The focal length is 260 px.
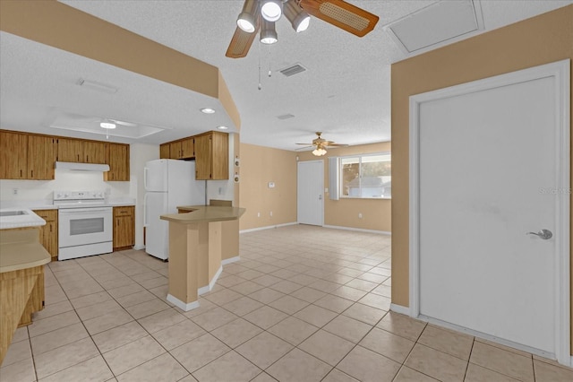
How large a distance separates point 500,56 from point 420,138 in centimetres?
83

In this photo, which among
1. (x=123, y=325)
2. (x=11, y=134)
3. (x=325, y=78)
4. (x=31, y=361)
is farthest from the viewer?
(x=11, y=134)

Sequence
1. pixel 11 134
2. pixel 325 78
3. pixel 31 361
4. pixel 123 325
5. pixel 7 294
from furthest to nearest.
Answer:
pixel 11 134
pixel 325 78
pixel 123 325
pixel 31 361
pixel 7 294

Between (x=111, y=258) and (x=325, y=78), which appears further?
(x=111, y=258)

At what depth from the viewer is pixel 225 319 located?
253cm

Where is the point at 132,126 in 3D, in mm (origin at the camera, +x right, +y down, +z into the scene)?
(-2820, -1176, 4746)

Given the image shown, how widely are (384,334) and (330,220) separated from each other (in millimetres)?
5915

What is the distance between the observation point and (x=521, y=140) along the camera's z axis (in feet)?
6.64

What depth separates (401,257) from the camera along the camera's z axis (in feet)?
8.55

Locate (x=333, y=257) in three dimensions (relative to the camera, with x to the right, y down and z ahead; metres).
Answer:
(0.86, 1.22, 4.74)

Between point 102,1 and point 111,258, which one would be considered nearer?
point 102,1

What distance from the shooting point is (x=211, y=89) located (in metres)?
2.62

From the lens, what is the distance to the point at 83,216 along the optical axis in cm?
462

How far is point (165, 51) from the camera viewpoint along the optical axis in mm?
2260

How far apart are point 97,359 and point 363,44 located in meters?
3.28

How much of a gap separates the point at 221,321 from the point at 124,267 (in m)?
2.53

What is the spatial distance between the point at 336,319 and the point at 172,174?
138 inches

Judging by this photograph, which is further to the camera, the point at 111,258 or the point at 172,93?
the point at 111,258

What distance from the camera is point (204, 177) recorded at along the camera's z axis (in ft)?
14.9

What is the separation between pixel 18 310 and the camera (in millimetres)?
1604

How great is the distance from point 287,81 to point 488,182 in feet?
7.16

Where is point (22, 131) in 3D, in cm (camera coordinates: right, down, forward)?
(-443, -100, 434)

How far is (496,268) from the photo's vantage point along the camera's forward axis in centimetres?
214
